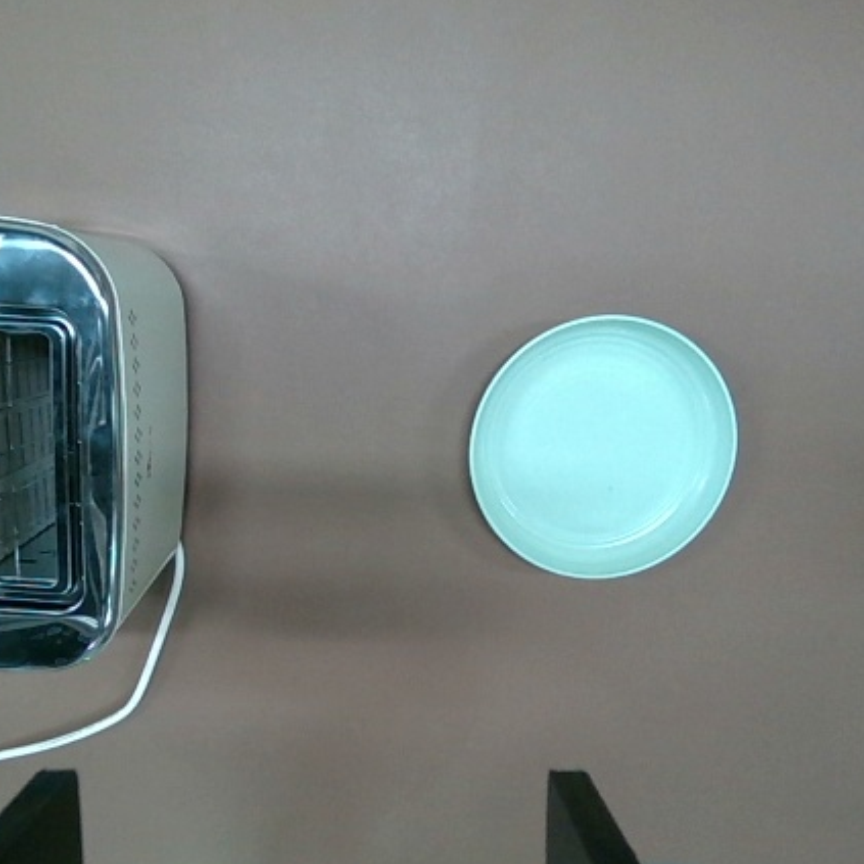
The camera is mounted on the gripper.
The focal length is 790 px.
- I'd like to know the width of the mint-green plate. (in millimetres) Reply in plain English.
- About 199 millimeters.
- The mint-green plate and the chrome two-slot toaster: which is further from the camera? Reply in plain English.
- The mint-green plate, I'd say.
